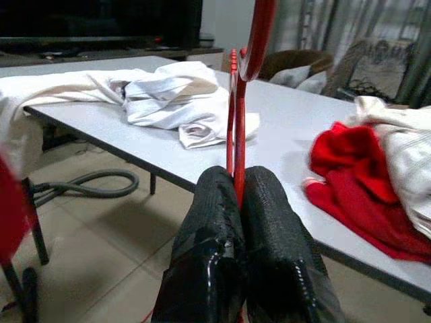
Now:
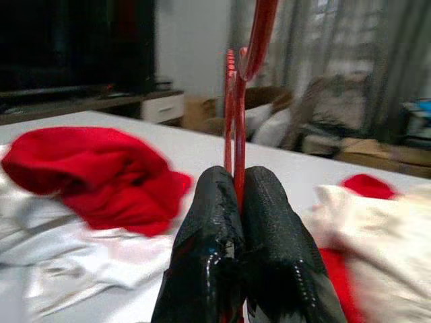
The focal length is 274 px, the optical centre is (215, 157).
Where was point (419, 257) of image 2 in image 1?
[412, 124]
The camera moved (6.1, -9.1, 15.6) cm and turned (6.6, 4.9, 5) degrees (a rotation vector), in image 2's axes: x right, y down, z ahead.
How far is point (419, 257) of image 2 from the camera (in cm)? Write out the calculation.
In image 1: (412, 124)
Lens distortion: small
With the camera's turn undone = (412, 124) rotated by (-6.6, -4.9, -5) degrees = (375, 142)
Shift in y = 142 − 257 = -115 px
Pixels from centre = 142 − 157 = -15 px
Depth = (focal length × move down − pixels from centre × move ahead) ÷ shift = (274 × (-9.1) − (-15) × 15.6) ÷ (-115) = (-2493.4 − (-234)) ÷ (-115) = -2259.4 ÷ (-115) = 19.6 cm
